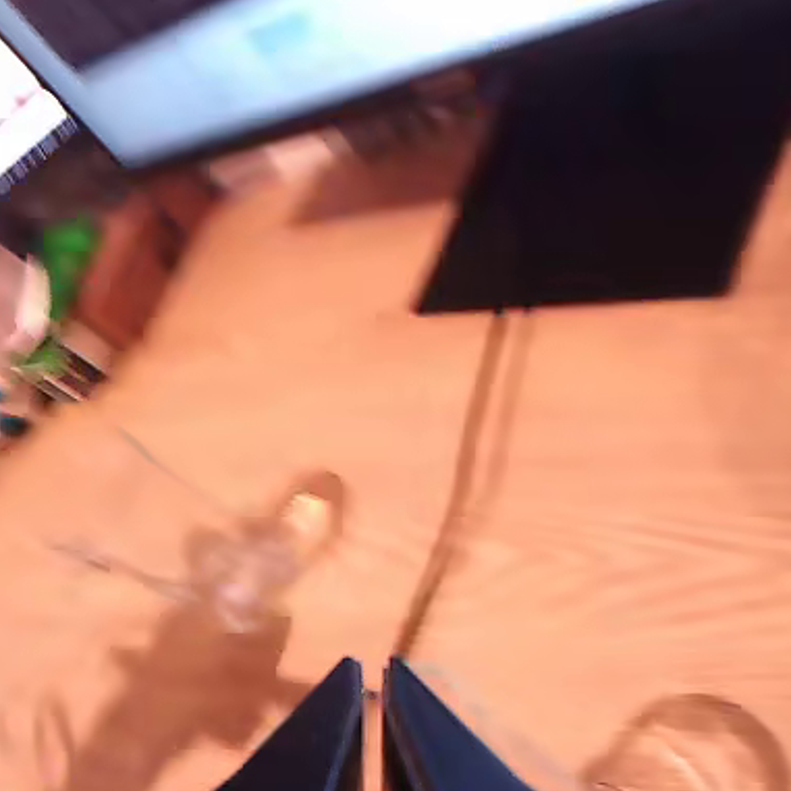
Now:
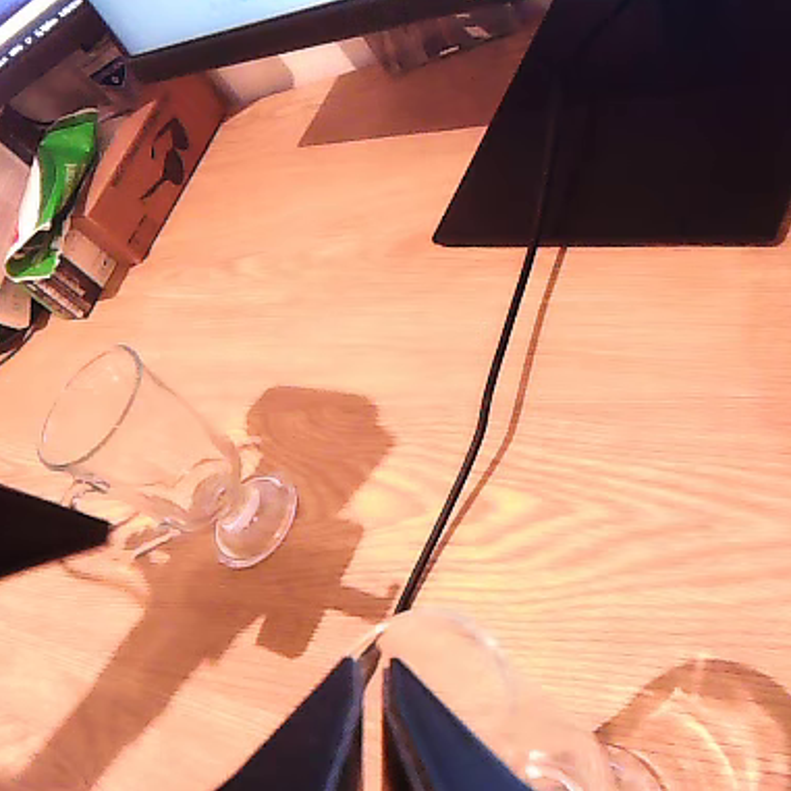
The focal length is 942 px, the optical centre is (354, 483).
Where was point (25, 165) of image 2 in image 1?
[23, 263]
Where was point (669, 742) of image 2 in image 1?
[651, 775]
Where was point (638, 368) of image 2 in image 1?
[604, 420]
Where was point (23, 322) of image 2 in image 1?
[25, 410]
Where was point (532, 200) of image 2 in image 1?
[499, 268]
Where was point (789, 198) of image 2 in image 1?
[733, 251]
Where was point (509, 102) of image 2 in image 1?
[473, 179]
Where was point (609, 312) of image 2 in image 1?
[575, 368]
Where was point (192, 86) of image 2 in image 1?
[180, 181]
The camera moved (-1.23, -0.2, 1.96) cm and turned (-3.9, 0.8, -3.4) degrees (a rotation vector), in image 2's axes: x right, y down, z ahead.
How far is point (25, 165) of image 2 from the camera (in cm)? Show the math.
Same point in image 1: (23, 263)
Lens distortion: small
Corrected for the turn = (23, 263) rotated by (3.9, -0.8, 3.4) degrees = (18, 173)
Shift in y = 173 − 165 = 8 px, too small to triangulate
Depth ≈ 73.1 cm
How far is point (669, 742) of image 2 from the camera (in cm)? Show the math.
Same point in image 1: (651, 775)
Lens distortion: small
Corrected for the turn = (651, 775) rotated by (3.9, -0.8, 3.4) degrees = (616, 721)
Shift in x = 616 − 669 = -53 px
Pixels from centre = 616 − 354 = 262 px
Depth = (focal length × move right − pixels from centre × move ahead) ÷ shift = (942 × (-1.23) − 262 × 1.96) ÷ (-53) = (-1158.66 − 513.52) ÷ (-53) = -1672.18 ÷ (-53) = 31.6 cm
